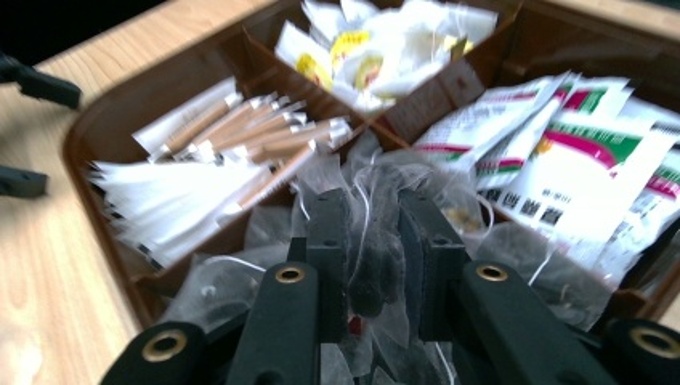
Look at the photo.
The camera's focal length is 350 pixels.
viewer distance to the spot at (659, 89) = 17 cm
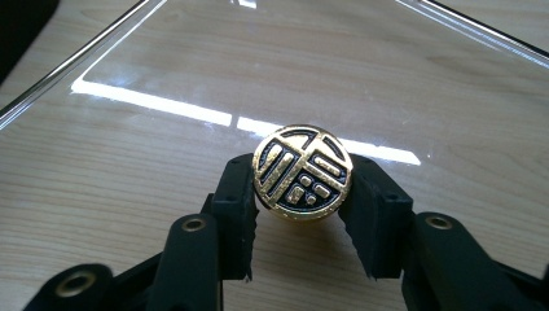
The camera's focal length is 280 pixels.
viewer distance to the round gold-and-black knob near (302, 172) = 9 cm
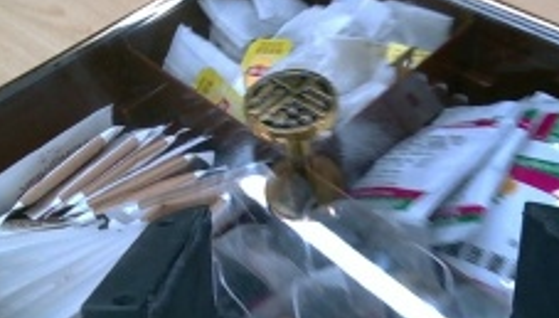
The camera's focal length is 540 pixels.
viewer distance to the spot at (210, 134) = 24 cm
